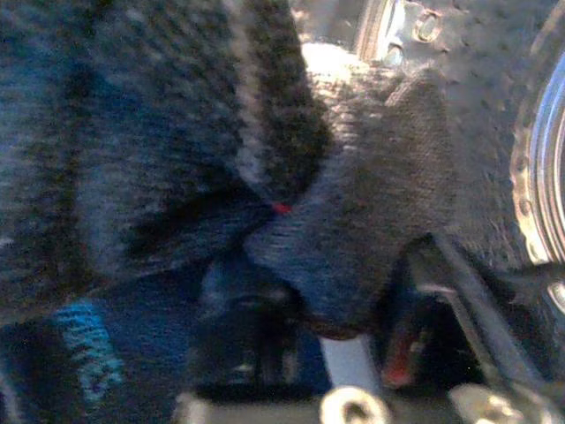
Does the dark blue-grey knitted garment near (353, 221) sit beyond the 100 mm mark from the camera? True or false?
false
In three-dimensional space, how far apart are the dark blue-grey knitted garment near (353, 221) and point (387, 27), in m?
The straight-line distance between the dark blue-grey knitted garment near (353, 221) and point (387, 27) is 0.355 m.
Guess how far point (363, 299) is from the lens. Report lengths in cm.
Looking through the camera, point (363, 299) is about 6.2 cm away.
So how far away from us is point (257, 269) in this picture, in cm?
From where the picture was taken, point (257, 269) is about 5.9 cm away.
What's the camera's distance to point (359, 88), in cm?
Looking through the camera, point (359, 88) is about 6.1 cm away.
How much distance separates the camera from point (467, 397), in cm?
Point (467, 397) appears at a camera distance of 5.6 cm.
